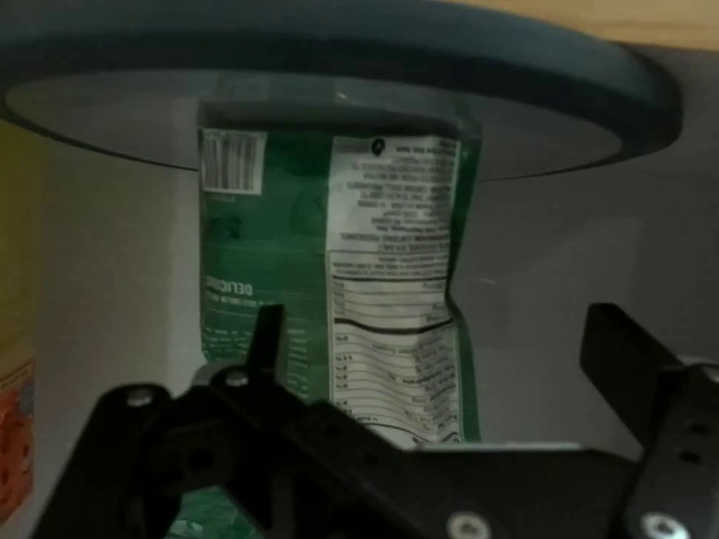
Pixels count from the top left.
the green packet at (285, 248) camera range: 0.191 metres
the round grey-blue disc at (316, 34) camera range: 0.118 metres
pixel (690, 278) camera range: 0.438 metres
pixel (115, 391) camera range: 0.105 metres
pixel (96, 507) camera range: 0.079 metres
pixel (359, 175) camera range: 0.184 metres
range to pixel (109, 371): 0.414 metres
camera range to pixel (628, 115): 0.160 metres
